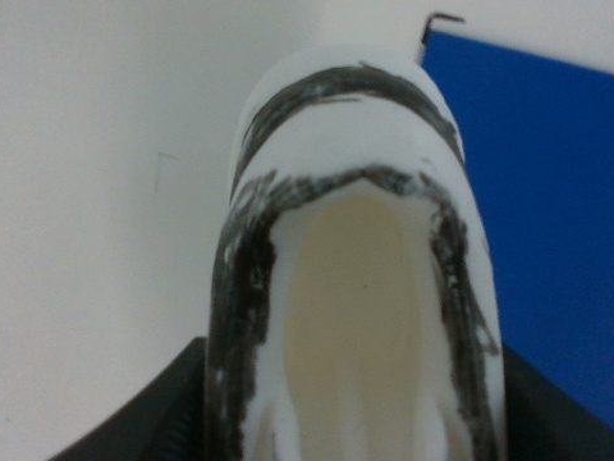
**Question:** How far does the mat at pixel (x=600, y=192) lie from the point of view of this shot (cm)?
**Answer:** 16.8

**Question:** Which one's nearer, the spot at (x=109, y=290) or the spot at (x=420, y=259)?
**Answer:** spot at (x=420, y=259)

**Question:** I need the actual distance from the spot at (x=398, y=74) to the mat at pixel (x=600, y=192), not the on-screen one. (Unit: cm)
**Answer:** 6.8

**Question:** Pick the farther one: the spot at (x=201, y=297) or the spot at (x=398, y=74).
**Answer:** spot at (x=201, y=297)

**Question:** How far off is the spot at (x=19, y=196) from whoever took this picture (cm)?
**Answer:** 22.4

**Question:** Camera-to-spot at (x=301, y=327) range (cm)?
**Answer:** 9.9

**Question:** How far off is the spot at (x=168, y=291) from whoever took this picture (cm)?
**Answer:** 21.9

